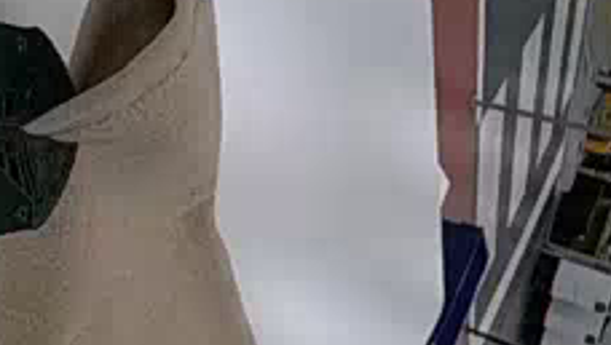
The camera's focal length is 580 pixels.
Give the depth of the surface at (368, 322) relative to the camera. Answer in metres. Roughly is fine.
0.75 metres
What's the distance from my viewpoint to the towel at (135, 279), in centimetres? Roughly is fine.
34 centimetres
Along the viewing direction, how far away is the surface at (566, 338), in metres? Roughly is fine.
8.55 metres
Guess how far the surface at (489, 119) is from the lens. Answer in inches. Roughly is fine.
174 inches
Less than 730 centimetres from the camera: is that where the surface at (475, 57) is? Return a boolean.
true
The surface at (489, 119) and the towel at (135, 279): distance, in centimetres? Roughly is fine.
435 centimetres
